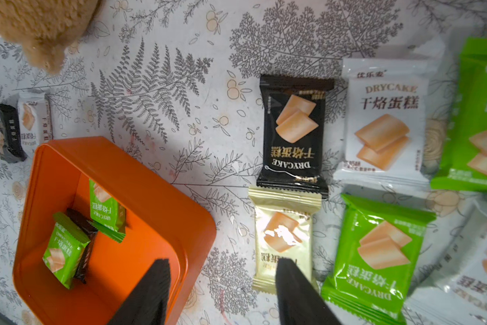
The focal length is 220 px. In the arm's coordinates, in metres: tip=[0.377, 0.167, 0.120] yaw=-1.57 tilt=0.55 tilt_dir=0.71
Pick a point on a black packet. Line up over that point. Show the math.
Black packet: at (293, 161)
Going straight down, the gripper lands at: (264, 207)
Gap right in the picture: about 0.021 m
Gap up in the picture: about 0.036 m
Picture right, in the arm's axes = (cos(yaw), sin(yaw)) = (cos(-1.57), sin(-1.57)) = (0.001, -1.000)
Picture up, in the arm's axes = (-sin(yaw), cos(yaw)) = (1.000, 0.001)
Move = gap right * picture right + gap up * picture up = 0.021 * (0.001, -1.000) + 0.036 * (1.000, 0.001) = (0.036, -0.021) m
New position = tip + move = (0.377, 0.167) + (0.036, -0.021) = (0.413, 0.146) m
Length of the move = sqrt(0.036^2 + (-0.021)^2) = 0.042 m
Lined up before the move (within 0.02 m)? 0.042 >= 0.02, so no
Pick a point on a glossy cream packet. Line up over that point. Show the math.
Glossy cream packet: at (284, 209)
Going straight down, the gripper lands at: (264, 207)
Gap right in the picture: about 0.015 m
Gap up in the picture: about 0.002 m
Picture right, in the arm's axes = (cos(yaw), sin(yaw)) = (cos(-1.57), sin(-1.57)) = (0.001, -1.000)
Picture up, in the arm's axes = (-sin(yaw), cos(yaw)) = (1.000, 0.001)
Move = gap right * picture right + gap up * picture up = 0.015 * (0.001, -1.000) + 0.002 * (1.000, 0.001) = (0.002, -0.015) m
New position = tip + move = (0.377, 0.167) + (0.002, -0.015) = (0.379, 0.152) m
Length of the move = sqrt(0.002^2 + (-0.015)^2) = 0.015 m
Lined up before the move (within 0.02 m)? 0.015 < 0.02, so yes
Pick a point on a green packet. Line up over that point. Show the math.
Green packet: at (366, 286)
Going straight down, the gripper lands at: (264, 207)
Gap right in the picture: about 0.071 m
Gap up in the picture: about -0.045 m
Picture right, in the arm's axes = (cos(yaw), sin(yaw)) = (cos(-1.57), sin(-1.57)) = (0.001, -1.000)
Picture up, in the arm's axes = (-sin(yaw), cos(yaw)) = (1.000, 0.001)
Move = gap right * picture right + gap up * picture up = 0.071 * (0.001, -1.000) + (-0.045) * (1.000, 0.001) = (-0.045, -0.071) m
New position = tip + move = (0.377, 0.167) + (-0.045, -0.071) = (0.332, 0.096) m
Length of the move = sqrt((-0.045)^2 + (-0.071)^2) = 0.084 m
Lined up before the move (within 0.02 m)? 0.084 >= 0.02, so no
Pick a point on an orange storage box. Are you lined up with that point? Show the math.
Orange storage box: at (171, 230)
Going straight down, the gripper lands at: (264, 207)
Gap right in the picture: about -0.066 m
Gap up in the picture: about -0.016 m
Picture right, in the arm's axes = (cos(yaw), sin(yaw)) = (cos(-1.57), sin(-1.57)) = (0.001, -1.000)
Picture up, in the arm's axes = (-sin(yaw), cos(yaw)) = (1.000, 0.001)
Move = gap right * picture right + gap up * picture up = -0.066 * (0.001, -1.000) + (-0.016) * (1.000, 0.001) = (-0.016, 0.066) m
New position = tip + move = (0.377, 0.167) + (-0.016, 0.066) = (0.361, 0.233) m
Length of the move = sqrt((-0.016)^2 + 0.066^2) = 0.068 m
Lined up (within 0.02 m)? 0.068 >= 0.02, so no
